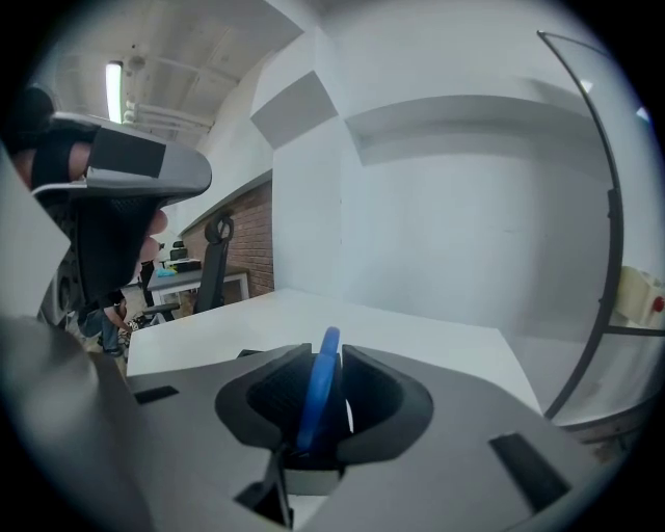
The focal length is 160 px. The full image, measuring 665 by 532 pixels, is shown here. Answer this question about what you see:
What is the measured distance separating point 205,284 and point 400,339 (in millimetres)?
902

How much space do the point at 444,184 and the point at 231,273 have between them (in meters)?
1.555

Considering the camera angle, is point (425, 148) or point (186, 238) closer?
point (425, 148)

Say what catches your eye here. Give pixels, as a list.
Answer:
- scissors [316, 397]

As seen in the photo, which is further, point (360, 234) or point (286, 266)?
point (286, 266)

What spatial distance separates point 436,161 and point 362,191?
327 millimetres

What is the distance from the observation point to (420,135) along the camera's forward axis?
477mm

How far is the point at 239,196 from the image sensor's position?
4.239ft

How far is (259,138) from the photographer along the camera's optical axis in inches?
33.68

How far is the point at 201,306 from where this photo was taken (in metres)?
0.699

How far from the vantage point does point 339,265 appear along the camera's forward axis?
1.801ft

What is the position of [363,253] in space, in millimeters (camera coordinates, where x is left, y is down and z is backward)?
(-138, -56, -664)

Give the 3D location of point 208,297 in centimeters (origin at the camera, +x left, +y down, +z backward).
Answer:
(56.0, 14.4, -60.5)

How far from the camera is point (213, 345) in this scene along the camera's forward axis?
0.902 feet

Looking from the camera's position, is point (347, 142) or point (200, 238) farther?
point (200, 238)

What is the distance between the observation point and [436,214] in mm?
506

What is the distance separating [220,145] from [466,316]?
241.4cm

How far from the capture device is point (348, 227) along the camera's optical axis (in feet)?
1.823
